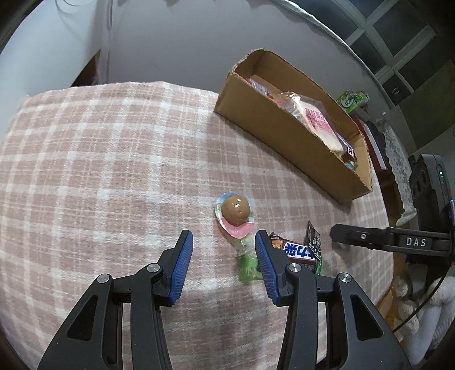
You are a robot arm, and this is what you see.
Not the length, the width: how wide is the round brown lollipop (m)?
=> roughly 0.026 m
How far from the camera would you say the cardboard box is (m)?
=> roughly 0.179 m
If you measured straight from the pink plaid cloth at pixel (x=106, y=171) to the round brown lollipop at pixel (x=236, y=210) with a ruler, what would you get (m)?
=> roughly 0.128 m
